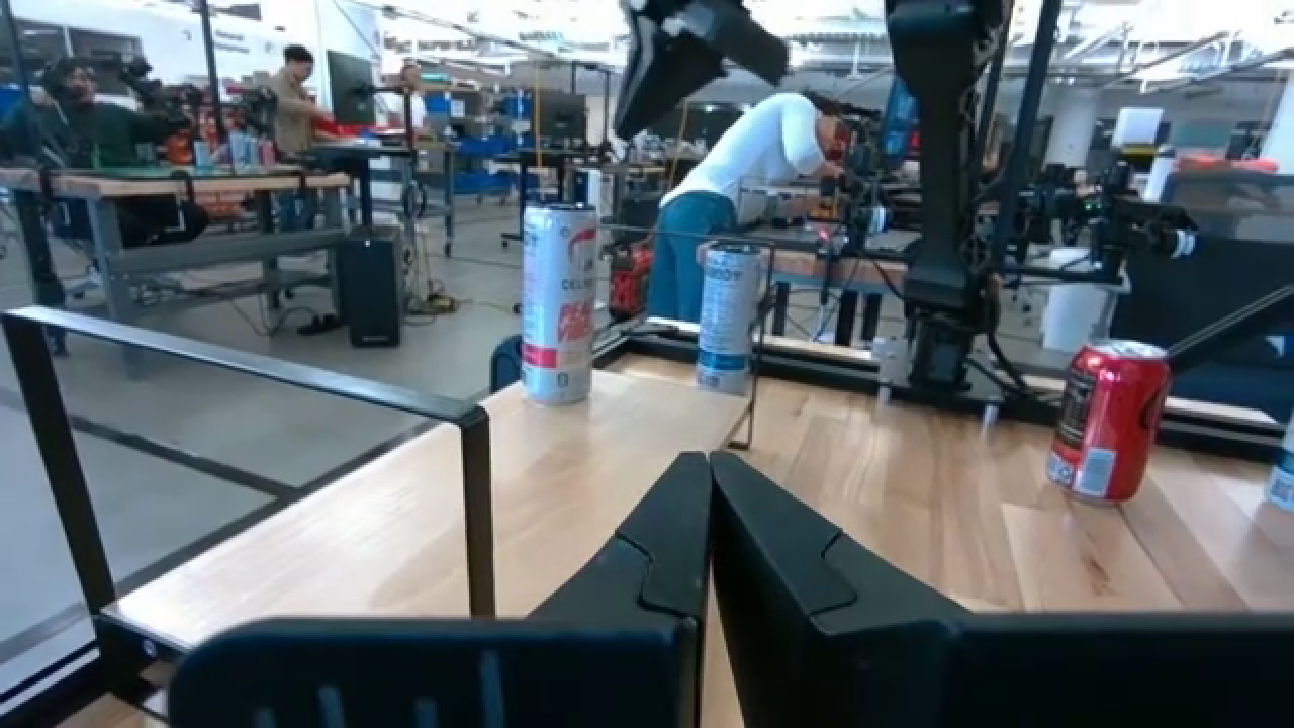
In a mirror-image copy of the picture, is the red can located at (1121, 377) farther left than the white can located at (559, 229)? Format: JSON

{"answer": "yes"}

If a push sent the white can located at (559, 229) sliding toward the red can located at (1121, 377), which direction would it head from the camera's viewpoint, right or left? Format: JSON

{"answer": "right"}

